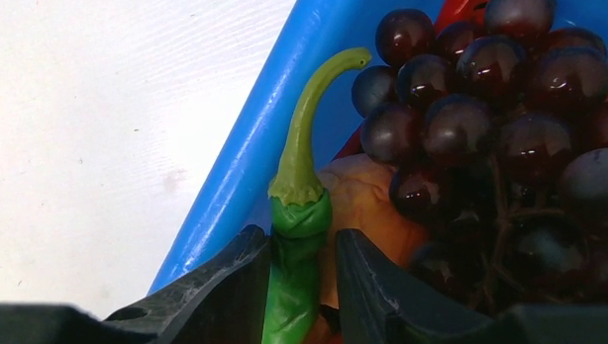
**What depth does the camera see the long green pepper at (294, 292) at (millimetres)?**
145 millimetres

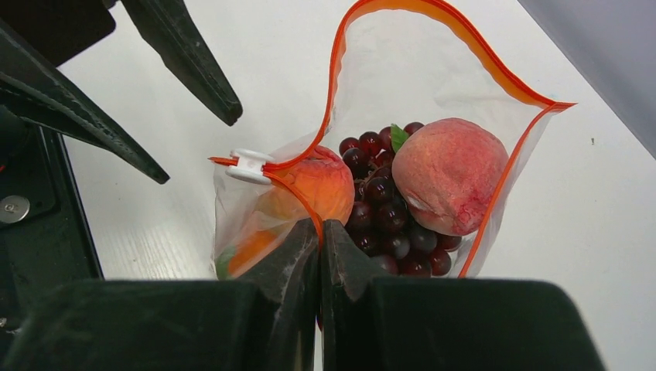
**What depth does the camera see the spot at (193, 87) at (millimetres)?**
146 millimetres

